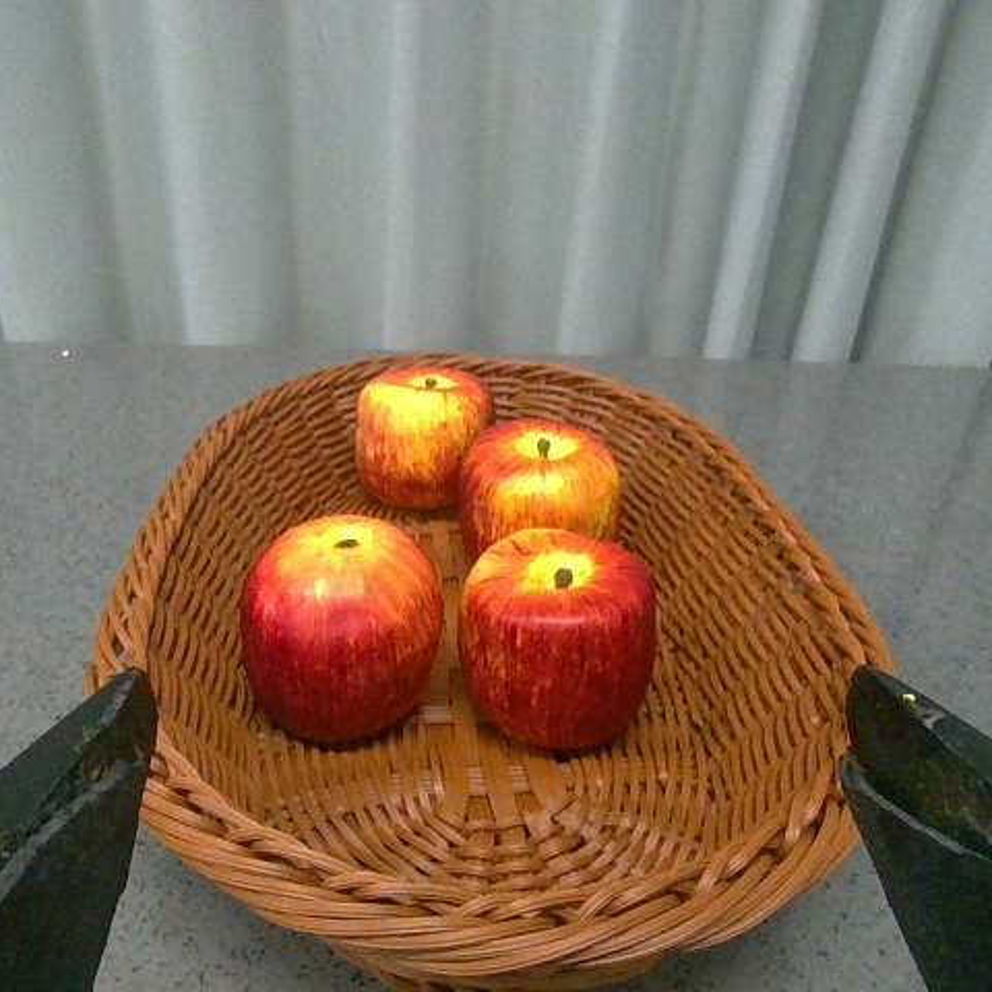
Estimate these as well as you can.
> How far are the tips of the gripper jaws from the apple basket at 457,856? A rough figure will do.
~16 cm
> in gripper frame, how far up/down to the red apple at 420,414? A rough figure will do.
8 cm down
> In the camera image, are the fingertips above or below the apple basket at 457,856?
above
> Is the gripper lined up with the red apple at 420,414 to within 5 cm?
no
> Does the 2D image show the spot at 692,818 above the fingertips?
no
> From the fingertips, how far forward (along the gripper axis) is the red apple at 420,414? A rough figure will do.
~27 cm
